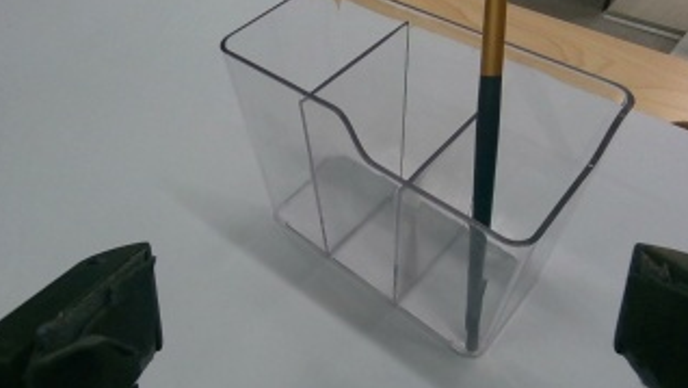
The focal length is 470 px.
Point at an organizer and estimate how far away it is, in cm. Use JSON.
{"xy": [353, 68], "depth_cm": 16.7}
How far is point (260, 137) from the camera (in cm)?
19.2
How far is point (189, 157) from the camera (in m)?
0.280
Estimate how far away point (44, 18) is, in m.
0.383
